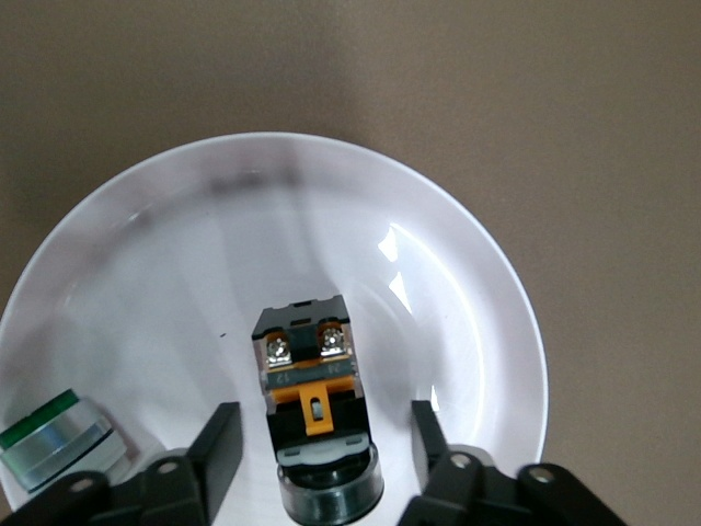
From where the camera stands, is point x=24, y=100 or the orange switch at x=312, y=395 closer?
From the camera's viewpoint, the closer of point x=24, y=100 and the orange switch at x=312, y=395 is the orange switch at x=312, y=395.
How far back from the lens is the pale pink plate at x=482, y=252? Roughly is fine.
The pale pink plate at x=482, y=252 appears at a camera distance of 6 inches.
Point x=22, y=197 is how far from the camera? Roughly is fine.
Looking through the camera, point x=22, y=197 is about 6 inches away.
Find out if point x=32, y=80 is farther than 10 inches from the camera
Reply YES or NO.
NO.
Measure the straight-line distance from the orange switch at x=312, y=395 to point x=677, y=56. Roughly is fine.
Taking depth into account, the orange switch at x=312, y=395 and point x=677, y=56 are 7 inches apart.
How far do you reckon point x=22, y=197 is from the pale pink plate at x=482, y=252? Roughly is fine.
A string stretched from point x=22, y=197 to the pale pink plate at x=482, y=252 would measure 6 inches.
